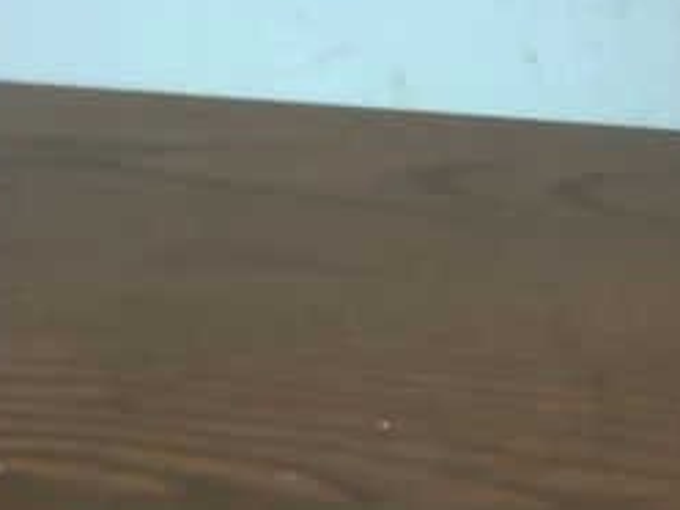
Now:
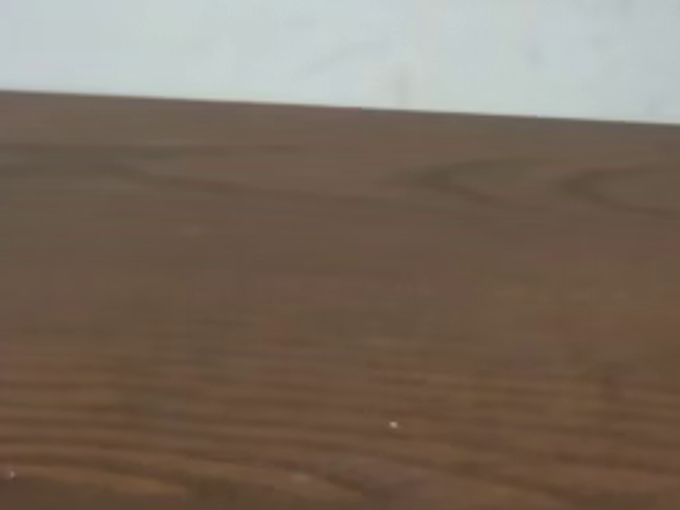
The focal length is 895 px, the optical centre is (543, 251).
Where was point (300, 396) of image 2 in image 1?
[291, 395]
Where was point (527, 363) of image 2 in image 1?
[520, 365]
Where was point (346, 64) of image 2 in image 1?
[343, 63]
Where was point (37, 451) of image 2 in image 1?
[25, 445]
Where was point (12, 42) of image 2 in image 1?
[6, 34]
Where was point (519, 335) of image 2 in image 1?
[512, 338]
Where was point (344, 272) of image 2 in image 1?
[337, 271]
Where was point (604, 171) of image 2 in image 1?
[599, 175]
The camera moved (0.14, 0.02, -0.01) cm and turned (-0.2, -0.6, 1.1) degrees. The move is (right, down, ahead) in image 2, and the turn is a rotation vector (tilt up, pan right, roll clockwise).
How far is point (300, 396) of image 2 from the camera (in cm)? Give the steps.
Match in image 1: (291, 395)
Lens distortion: small
With the camera's turn undone = (291, 395) rotated by (0.2, 0.6, -1.1) degrees = (304, 396)
Shift in x = 304 - 300 = 4 px, too small to triangulate
Estimated depth ≈ 36.4 cm
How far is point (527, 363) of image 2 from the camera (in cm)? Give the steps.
Match in image 1: (520, 365)
Lens distortion: small
With the camera's turn undone = (520, 365) rotated by (0.2, 0.6, -1.1) degrees = (532, 362)
Shift in x = 532 - 527 = 5 px, too small to triangulate
Estimated depth ≈ 39.2 cm
